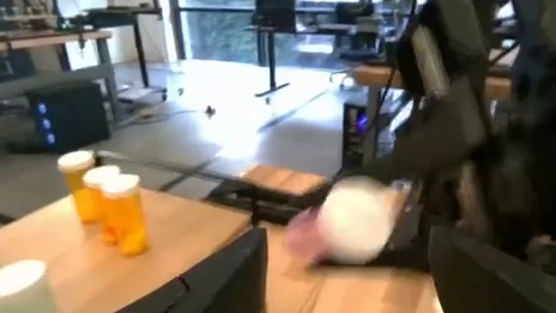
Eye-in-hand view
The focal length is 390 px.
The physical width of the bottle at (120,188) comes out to 1.0 in.
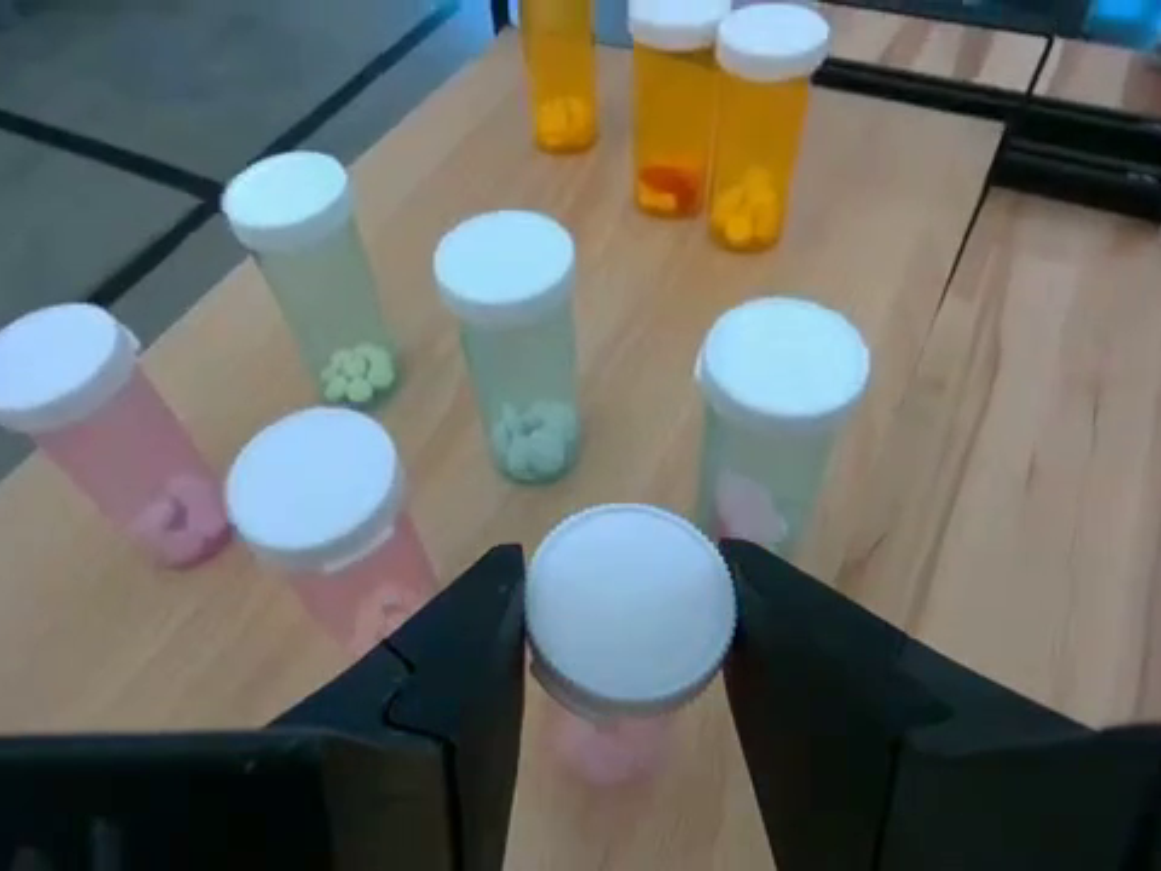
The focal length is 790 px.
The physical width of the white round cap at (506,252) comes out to 1.0 in.
